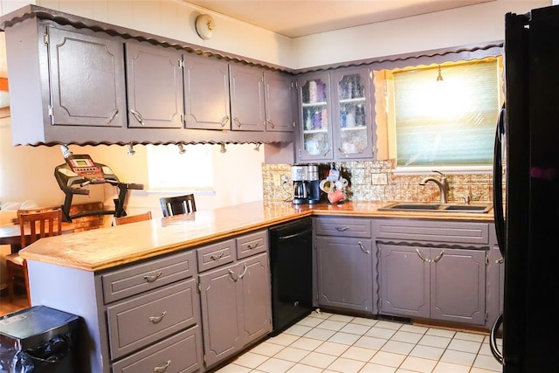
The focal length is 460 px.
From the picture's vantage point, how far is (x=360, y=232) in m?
3.66

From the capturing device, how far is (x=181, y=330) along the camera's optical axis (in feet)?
8.55

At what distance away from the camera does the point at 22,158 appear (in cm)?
595

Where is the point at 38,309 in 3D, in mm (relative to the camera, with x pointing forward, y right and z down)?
(2398, -1242, 635)

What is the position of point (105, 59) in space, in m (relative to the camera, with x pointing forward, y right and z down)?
(2.68, -1.00, -0.73)

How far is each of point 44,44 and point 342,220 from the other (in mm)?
2390

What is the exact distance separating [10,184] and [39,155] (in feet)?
1.76

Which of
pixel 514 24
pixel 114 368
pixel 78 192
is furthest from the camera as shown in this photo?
pixel 78 192

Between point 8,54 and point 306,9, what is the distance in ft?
6.70

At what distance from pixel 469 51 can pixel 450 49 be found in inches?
5.5

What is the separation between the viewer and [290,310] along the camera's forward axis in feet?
11.7

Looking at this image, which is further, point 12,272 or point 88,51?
point 12,272

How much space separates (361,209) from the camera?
378 centimetres

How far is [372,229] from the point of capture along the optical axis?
11.8 feet

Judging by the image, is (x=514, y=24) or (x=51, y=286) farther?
(x=51, y=286)

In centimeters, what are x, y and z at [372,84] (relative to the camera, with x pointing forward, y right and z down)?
(390, 78, -86)

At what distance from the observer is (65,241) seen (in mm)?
2723

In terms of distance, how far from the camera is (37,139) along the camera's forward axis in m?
2.43

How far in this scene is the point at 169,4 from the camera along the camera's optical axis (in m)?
3.13

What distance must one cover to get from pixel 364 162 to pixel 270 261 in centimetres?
142

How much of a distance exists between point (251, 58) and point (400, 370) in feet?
8.44

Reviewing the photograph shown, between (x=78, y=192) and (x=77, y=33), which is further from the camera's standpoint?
(x=78, y=192)

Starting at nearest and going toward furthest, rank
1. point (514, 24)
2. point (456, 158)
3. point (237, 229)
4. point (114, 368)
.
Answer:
point (514, 24)
point (114, 368)
point (237, 229)
point (456, 158)
